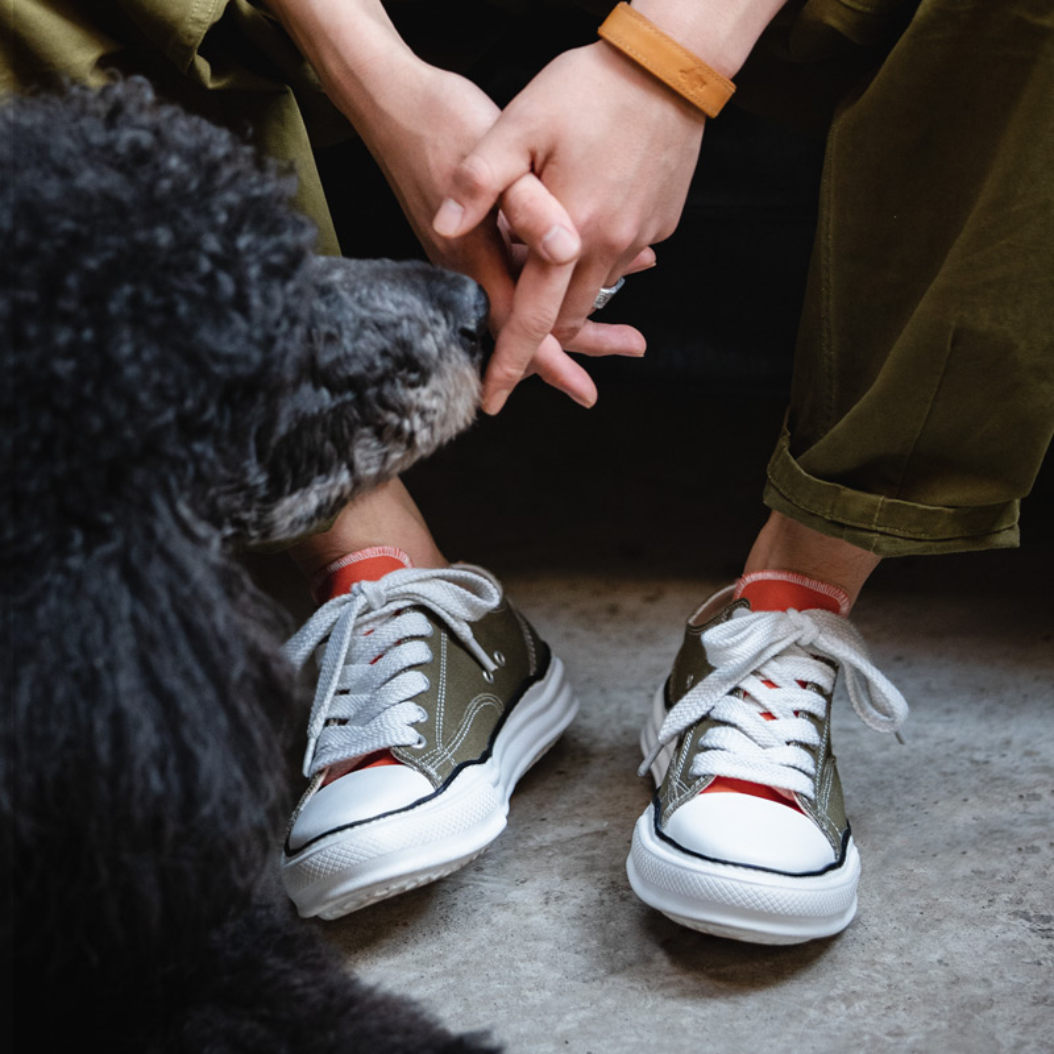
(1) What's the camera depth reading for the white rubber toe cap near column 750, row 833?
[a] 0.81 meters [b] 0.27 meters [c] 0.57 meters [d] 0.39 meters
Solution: [a]
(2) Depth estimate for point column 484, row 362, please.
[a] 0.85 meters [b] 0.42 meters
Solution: [a]
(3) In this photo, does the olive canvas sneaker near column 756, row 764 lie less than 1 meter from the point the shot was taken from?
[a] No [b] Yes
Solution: [b]
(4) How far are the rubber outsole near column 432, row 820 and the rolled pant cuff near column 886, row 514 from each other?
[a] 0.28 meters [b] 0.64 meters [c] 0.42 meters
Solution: [a]
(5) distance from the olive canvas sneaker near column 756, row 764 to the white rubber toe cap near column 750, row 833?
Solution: 0.05 meters.
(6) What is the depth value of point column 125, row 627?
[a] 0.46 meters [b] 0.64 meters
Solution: [b]
